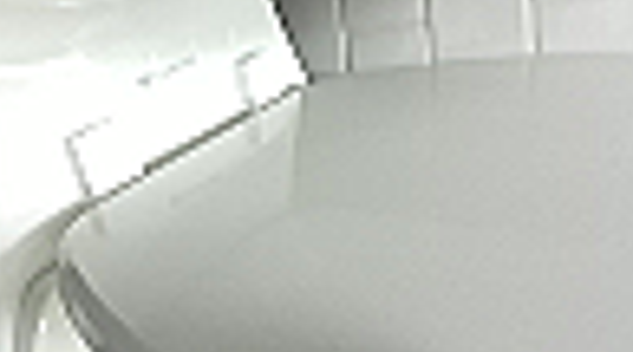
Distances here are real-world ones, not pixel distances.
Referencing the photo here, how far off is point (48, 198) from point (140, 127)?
0.07 metres

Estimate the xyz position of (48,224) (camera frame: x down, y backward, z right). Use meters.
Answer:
(0.025, -0.281, -0.136)

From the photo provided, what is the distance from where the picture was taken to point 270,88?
43.5 centimetres

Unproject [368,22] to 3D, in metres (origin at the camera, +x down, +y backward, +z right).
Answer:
(-0.132, -0.520, 0.043)

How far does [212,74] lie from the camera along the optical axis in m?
0.39

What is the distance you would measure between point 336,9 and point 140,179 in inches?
10.92

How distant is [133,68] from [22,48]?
7.0 cm

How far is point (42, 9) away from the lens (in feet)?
0.92

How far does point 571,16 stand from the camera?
45.0 cm

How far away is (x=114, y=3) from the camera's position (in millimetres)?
318

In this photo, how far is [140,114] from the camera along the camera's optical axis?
33.3cm

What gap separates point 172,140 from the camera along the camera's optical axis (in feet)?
1.16

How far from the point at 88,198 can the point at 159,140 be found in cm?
6.2

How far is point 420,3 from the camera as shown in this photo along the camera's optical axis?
49.7 cm

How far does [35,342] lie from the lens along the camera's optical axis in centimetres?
27.6

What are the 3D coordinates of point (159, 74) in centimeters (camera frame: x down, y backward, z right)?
(-6.2, -34.7, -9.5)

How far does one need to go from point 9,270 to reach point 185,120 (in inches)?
5.63

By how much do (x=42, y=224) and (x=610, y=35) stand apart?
1.295ft
